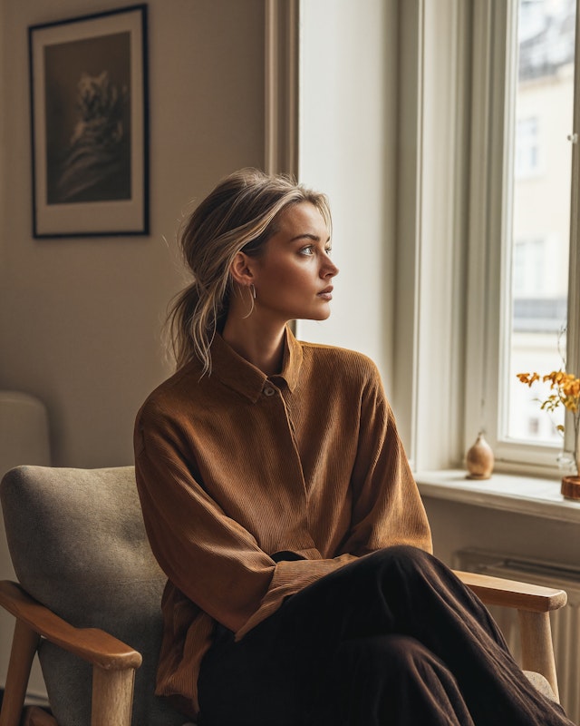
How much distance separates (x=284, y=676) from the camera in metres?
1.46

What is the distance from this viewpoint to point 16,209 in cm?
262

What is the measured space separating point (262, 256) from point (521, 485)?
3.21 ft

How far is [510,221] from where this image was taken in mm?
2369

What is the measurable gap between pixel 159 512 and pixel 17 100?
1.52 m

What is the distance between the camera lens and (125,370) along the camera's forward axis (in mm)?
2434

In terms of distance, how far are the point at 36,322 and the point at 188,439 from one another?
46.1 inches

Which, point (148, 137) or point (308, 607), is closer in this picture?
point (308, 607)

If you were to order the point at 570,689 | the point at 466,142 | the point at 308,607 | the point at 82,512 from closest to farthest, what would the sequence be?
1. the point at 308,607
2. the point at 82,512
3. the point at 570,689
4. the point at 466,142

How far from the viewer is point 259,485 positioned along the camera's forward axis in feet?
5.46

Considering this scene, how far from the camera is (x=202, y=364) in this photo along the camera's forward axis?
1.73 m

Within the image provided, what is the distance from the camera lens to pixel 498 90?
92.5 inches

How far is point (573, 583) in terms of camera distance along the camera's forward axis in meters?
2.02

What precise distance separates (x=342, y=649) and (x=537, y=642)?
465mm

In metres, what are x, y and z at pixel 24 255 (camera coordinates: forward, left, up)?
(2.62, 0.77, 0.31)

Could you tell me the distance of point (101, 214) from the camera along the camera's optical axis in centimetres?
244

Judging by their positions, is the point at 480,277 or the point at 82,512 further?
the point at 480,277

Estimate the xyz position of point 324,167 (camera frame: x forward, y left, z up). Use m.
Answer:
(2.14, -0.08, 0.46)

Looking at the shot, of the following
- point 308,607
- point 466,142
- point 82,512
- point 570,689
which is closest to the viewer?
point 308,607

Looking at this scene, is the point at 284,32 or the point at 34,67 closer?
the point at 284,32

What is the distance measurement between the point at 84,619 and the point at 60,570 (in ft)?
0.33

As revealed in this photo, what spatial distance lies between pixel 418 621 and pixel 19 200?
1.81m

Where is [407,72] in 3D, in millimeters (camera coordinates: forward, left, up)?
(2316, -301, 746)
